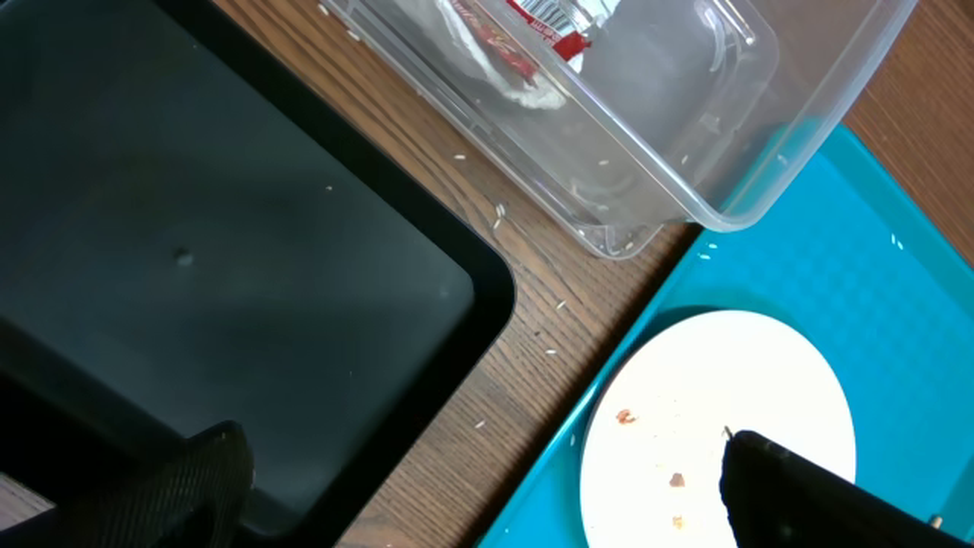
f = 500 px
Q: Which of the two, the black tray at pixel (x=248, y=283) or the white plate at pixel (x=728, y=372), is closer to the fingers of the gripper?
A: the black tray
